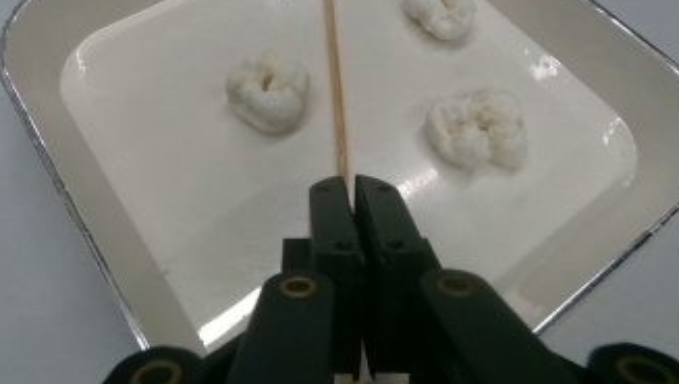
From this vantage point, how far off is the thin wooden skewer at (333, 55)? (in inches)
around 5.5 inches
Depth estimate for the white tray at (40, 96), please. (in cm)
around 11.6 centimeters
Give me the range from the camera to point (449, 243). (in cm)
around 11.8 centimeters
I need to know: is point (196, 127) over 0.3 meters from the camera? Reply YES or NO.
NO
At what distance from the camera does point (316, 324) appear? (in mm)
around 61 millimeters
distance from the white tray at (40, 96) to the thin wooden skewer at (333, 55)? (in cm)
around 8.5 centimeters
